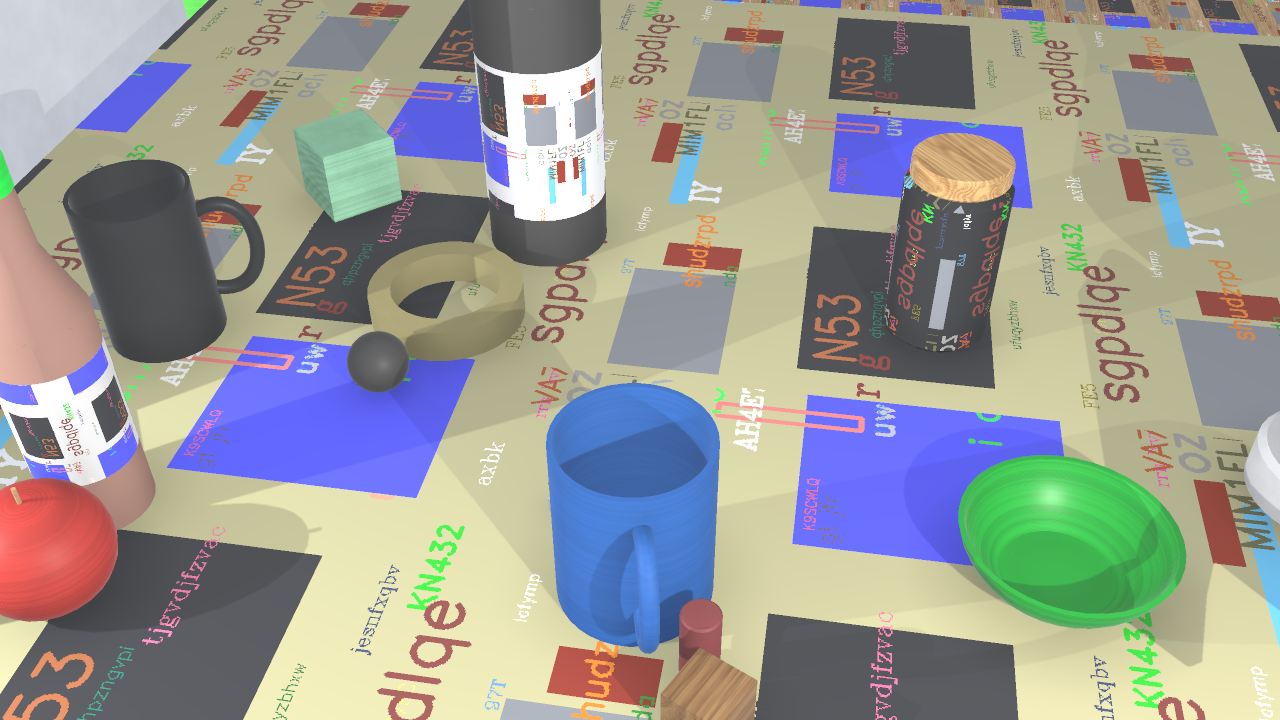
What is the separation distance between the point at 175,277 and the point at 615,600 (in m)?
0.38

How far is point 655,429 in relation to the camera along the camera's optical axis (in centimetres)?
67.5

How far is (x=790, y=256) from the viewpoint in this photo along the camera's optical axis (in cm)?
93.8

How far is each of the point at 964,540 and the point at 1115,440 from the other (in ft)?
0.57

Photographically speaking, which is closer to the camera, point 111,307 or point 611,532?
point 611,532

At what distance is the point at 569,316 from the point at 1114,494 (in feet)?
1.24

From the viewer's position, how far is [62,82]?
1.21 meters

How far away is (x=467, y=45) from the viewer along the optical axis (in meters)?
1.22

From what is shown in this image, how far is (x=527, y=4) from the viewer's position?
801 millimetres

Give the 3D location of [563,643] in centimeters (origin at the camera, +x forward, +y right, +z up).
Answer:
(66.5, -4.0, -15.0)

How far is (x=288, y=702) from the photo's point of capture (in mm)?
637

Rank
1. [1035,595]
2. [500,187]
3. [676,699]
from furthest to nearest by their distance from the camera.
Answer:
[500,187], [1035,595], [676,699]

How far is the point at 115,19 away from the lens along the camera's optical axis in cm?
128.5

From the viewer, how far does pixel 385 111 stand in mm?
1115

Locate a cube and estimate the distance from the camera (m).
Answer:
[348, 164], 0.955 m

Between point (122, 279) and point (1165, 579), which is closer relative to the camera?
point (1165, 579)

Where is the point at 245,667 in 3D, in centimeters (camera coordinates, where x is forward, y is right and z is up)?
(65.4, -20.5, -16.0)

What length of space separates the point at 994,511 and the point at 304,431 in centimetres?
42.2
